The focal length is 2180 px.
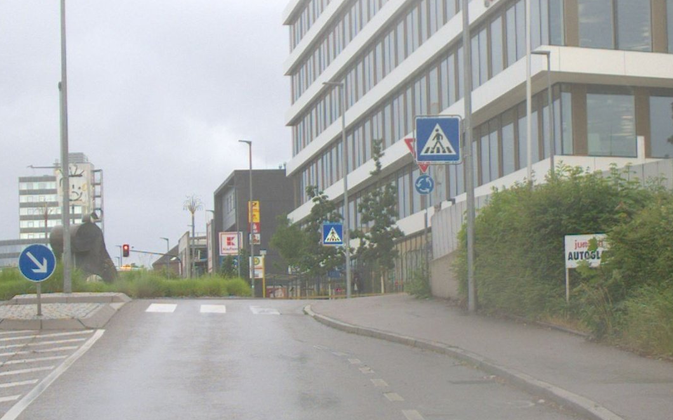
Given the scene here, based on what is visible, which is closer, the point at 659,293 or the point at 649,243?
the point at 659,293

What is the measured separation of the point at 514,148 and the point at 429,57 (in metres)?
2.11

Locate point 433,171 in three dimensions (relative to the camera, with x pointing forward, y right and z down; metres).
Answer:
(44.95, 2.00, -0.78)

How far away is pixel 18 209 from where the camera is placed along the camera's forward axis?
1352 inches

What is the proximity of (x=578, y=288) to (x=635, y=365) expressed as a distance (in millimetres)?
9240

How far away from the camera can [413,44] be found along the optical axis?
36.9 metres

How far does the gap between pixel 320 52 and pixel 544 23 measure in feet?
13.4

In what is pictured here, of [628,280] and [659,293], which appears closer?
[659,293]

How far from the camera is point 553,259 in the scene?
1231 inches

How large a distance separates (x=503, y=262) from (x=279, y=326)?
4046mm

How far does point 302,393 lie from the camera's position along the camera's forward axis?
3672cm

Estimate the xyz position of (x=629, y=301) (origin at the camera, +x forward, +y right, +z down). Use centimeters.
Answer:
(2568, 344, 107)

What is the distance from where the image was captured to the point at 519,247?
34.2 m

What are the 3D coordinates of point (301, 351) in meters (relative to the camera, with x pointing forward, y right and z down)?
(37.04, -0.60, 2.39)

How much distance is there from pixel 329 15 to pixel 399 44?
127 cm

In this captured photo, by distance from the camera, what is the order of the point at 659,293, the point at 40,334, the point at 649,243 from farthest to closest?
1. the point at 40,334
2. the point at 649,243
3. the point at 659,293

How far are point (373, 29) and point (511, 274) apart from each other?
5.20 meters

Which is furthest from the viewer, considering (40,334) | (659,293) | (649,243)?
(40,334)

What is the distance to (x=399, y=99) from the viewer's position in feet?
121

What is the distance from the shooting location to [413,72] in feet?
121

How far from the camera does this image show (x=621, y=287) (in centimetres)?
2571

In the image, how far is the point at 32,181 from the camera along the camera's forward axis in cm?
3441
